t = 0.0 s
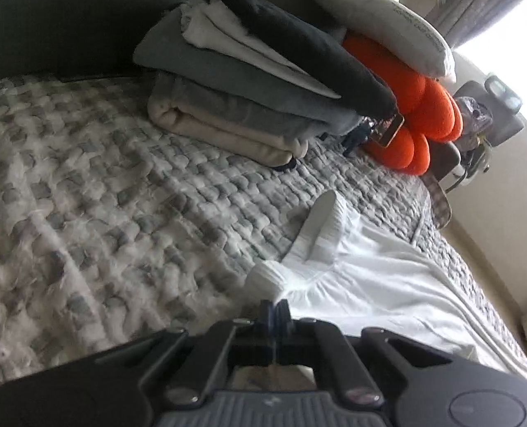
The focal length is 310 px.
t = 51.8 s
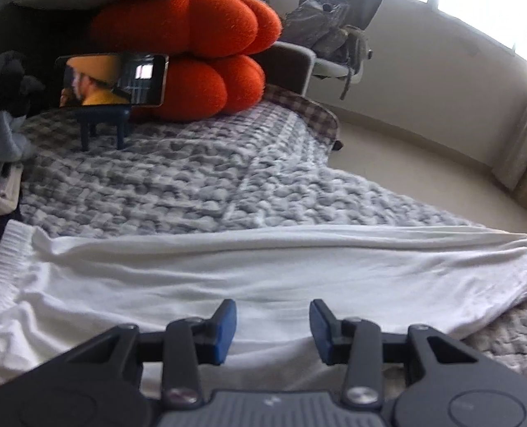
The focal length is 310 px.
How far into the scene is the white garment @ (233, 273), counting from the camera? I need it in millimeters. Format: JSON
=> {"result_mm": 205}
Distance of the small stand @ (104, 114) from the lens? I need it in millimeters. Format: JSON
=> {"result_mm": 342}
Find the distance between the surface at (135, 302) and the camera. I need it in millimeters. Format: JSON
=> {"result_mm": 177}
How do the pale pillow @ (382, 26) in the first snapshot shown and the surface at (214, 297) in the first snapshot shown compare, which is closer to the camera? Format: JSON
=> {"result": "surface at (214, 297) in the first snapshot shown"}
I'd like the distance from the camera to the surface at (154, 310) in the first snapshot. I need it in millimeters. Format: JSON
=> {"result_mm": 174}
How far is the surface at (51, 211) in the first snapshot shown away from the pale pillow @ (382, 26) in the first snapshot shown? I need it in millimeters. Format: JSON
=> {"result_mm": 634}
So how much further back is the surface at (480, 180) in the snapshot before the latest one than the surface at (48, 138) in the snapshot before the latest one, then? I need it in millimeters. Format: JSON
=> {"result_mm": 1693}
